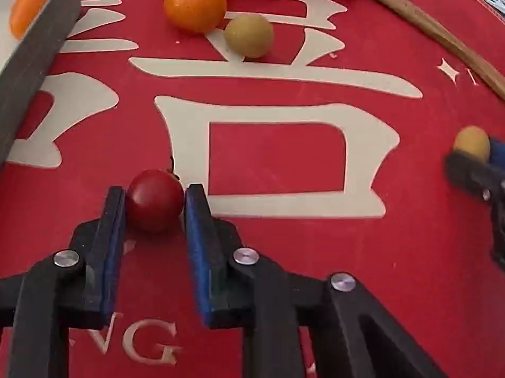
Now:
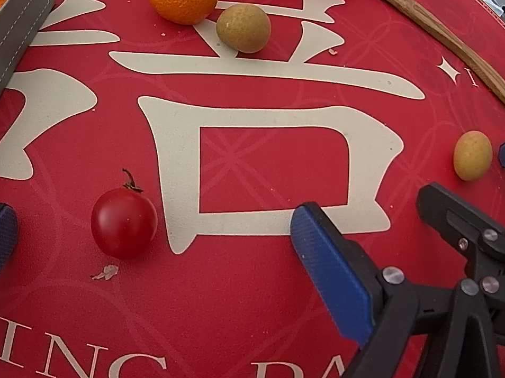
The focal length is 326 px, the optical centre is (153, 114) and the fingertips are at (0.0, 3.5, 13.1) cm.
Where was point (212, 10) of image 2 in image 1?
[220, 20]
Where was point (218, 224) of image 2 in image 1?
[225, 206]
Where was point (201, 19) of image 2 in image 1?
[211, 28]
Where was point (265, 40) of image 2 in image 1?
[269, 46]
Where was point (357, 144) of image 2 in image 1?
[354, 138]
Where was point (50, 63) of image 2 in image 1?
[76, 68]
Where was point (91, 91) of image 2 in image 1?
[113, 91]
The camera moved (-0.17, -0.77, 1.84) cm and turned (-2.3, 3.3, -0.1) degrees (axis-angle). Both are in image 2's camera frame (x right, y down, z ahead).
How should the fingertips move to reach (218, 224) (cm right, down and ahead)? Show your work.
Match in image 1: (225, 206)
Lens distortion: small
Without the rotation = (225, 206) rotated by (2.3, -3.3, 0.1) degrees = (205, 191)
Shift in y = 191 - 224 = -33 px
Pixels from centre = 191 - 114 = 77 px
Depth = (focal length * move down - pixels from centre * move ahead) / shift = (326 * (-0.77) - 77 * 1.84) / (-33) = (-251.02 - 141.68) / (-33) = -392.7 / (-33) = 11.9 cm
Right of the camera ≈ 2.5 cm
Down from the camera ≈ 4.3 cm
From the fingertips = (right, down, depth) - fingertips = (2.5, 4.3, 11.9) - (0.0, 3.5, 13.1) = (2.5, 0.8, -1.2) cm
Between the fingers? maybe
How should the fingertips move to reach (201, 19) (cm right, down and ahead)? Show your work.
Match in image 1: (211, 28)
Lens distortion: small
Without the rotation = (211, 28) rotated by (2.3, -3.3, 0.1) degrees = (193, 15)
Shift in x = 193 - 201 = -8 px, too small to triangulate
Depth ≈ 16.9 cm
Right of the camera ≈ 2.6 cm
Down from the camera ≈ -5.1 cm
From the fingertips = (right, down, depth) - fingertips = (2.6, -5.1, 16.9) - (0.0, 3.5, 13.1) = (2.6, -8.6, 3.8) cm
Between the fingers? no
